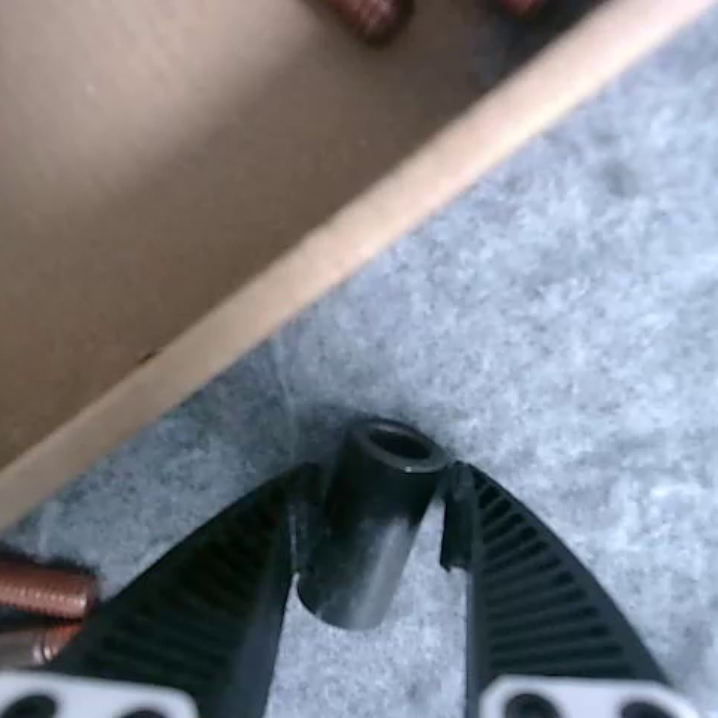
width of the dark cylindrical sleeve seen at 373,525 (cm):
1.6
the brown cardboard box seen at 97,223 depth (from camera) (cm):
11.7
physical length of the dark cylindrical sleeve seen at 373,525 (cm):
3.7
est. distance the dark cylindrical sleeve seen at 373,525 to the brown cardboard box seen at 97,223 (cm):
7.0
the dark cylindrical sleeve seen at 373,525 camera depth (cm):
10.9
